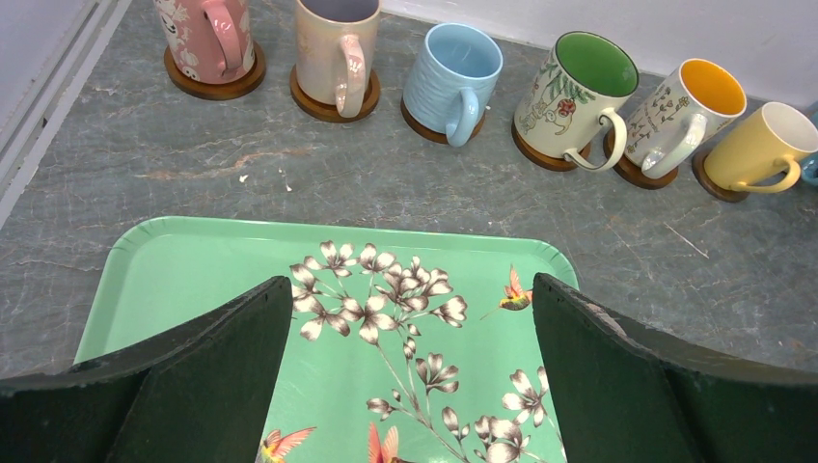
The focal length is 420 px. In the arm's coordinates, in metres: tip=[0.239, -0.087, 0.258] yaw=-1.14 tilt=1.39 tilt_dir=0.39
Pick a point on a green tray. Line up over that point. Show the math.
Green tray: pixel (441, 376)
Where the gripper would land: (352, 387)
Offset right in the image ≈ 0.080 m
Offset up in the image ≈ 0.012 m
Image right, in the arm's axes = (cos(yaw), sin(yaw)) = (cos(-1.14), sin(-1.14)) = (0.418, -0.909)
Image up, in the arm's axes = (-sin(yaw), cos(yaw)) = (0.909, 0.418)
Move = offset right × image right + offset up × image up = 0.080 × (0.418, -0.909) + 0.012 × (0.909, 0.418) = (0.044, -0.068) m
Goal = tip + move = (0.239, -0.087) + (0.044, -0.068) = (0.283, -0.155) m
Length of the move = √(0.044² + (-0.068)²) = 0.081 m
Lined up to begin with (within 0.02 m)? 0.081 ≥ 0.02, so no
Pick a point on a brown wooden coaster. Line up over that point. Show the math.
Brown wooden coaster: pixel (214, 92)
Where the gripper would land: (352, 387)
Offset right in the image ≈ -0.174 m
Offset up in the image ≈ 0.306 m
Image right, in the arm's axes = (cos(yaw), sin(yaw)) = (cos(-1.14), sin(-1.14)) = (0.418, -0.909)
Image up, in the arm's axes = (-sin(yaw), cos(yaw)) = (0.909, 0.418)
Move = offset right × image right + offset up × image up = -0.174 × (0.418, -0.909) + 0.306 × (0.909, 0.418) = (0.205, 0.286) m
Goal = tip + move = (0.239, -0.087) + (0.205, 0.286) = (0.444, 0.199) m
Length of the move = √(0.205² + 0.286²) = 0.352 m
Lined up to begin with (within 0.02 m)? 0.352 ≥ 0.02, so no
